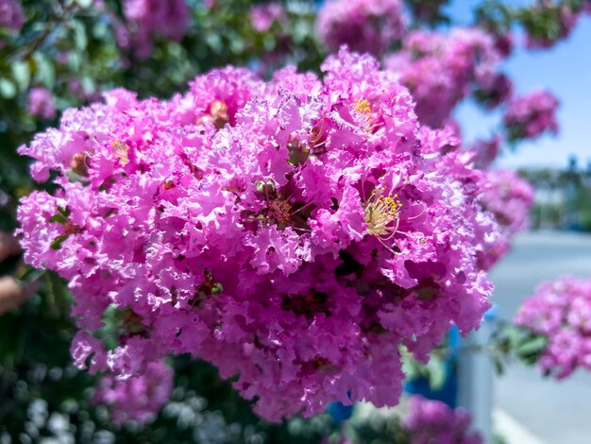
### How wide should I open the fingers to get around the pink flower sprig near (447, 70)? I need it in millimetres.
102

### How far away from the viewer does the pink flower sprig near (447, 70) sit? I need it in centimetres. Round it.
84

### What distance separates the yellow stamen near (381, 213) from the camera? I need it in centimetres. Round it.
36

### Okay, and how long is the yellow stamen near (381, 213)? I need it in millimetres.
19

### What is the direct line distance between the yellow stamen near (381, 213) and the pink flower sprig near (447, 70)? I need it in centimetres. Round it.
51

